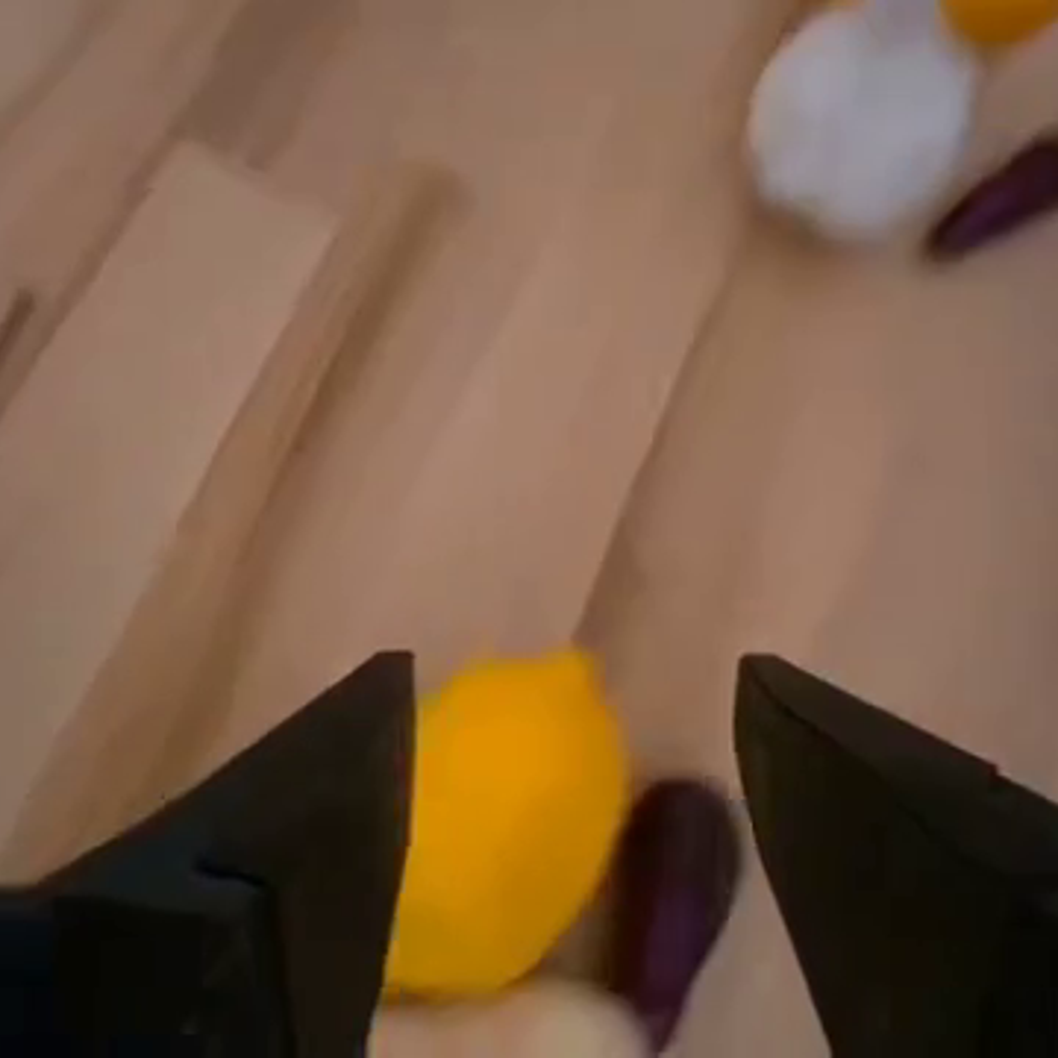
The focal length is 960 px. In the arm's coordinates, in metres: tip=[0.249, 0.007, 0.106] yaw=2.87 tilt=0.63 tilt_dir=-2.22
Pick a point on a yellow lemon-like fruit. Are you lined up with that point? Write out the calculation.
Yellow lemon-like fruit: pixel (524, 777)
Spot straight below the gripper: (459, 726)
Error right in the picture ≈ 0.012 m
Error up in the picture ≈ -0.009 m
Picture right, in the arm's axes = (cos(yaw), sin(yaw)) = (cos(2.87), sin(2.87)) = (-0.963, 0.268)
Picture up, in the arm's axes = (-sin(yaw), cos(yaw)) = (-0.268, -0.963)
Move = error right · picture right + error up · picture up = 0.012 · (-0.963, 0.268) + (-0.009) · (-0.268, -0.963) = (-0.009, 0.012) m
New position = tip + move = (0.249, 0.007) + (-0.009, 0.012) = (0.240, 0.019) m
Distance to move = √((-0.009)² + 0.012²) = 0.015 m
Lined up (within 0.02 m)? 0.015 < 0.02, so yes
